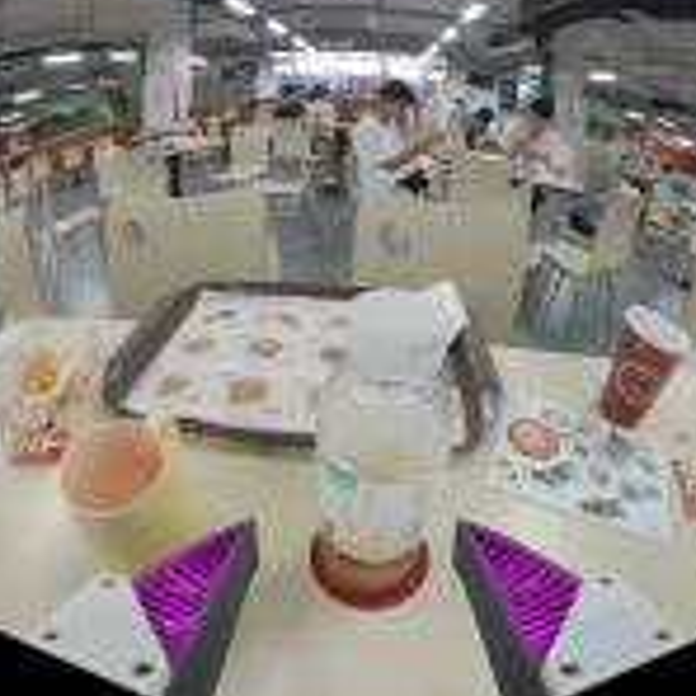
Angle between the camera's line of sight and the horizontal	36 degrees
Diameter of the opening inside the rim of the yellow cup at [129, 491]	3.2 inches
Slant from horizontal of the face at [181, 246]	76 degrees
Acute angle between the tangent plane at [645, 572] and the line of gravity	90 degrees
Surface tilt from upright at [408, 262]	15 degrees
